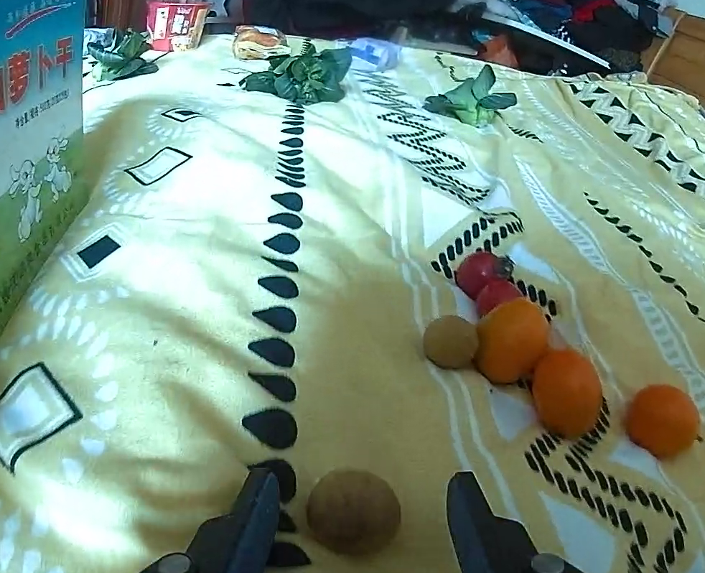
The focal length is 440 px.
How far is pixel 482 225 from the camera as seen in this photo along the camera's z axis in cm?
25.7

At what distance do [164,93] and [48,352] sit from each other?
380 mm

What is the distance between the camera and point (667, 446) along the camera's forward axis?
15.2 cm

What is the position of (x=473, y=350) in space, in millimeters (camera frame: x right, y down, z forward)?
(51, 26, 181)

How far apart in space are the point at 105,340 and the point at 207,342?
1.50 inches

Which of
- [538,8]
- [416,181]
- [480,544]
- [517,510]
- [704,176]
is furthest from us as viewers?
[538,8]

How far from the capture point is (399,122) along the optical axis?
46.2cm

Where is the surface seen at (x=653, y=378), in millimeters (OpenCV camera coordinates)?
(164, 43, 197)

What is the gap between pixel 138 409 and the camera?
116 mm

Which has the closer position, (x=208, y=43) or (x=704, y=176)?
(x=704, y=176)

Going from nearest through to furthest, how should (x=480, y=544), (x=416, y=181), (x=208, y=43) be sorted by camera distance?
(x=480, y=544), (x=416, y=181), (x=208, y=43)

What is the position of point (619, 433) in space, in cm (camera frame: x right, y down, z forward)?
(12.4, 6.3, 16.9)

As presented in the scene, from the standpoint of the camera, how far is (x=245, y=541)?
0.07 m

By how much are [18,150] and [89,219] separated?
0.07 meters

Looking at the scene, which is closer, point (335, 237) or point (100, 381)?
point (100, 381)

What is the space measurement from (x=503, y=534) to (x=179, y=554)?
0.213 ft

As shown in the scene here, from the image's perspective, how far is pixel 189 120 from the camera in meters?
0.31

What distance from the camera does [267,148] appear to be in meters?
0.31

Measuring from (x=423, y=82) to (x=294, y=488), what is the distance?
768 millimetres

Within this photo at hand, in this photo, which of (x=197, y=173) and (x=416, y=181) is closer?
(x=197, y=173)

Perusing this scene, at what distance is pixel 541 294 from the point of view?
0.759 ft

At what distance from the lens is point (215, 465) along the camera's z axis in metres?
0.11

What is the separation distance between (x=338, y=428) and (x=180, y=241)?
116 millimetres
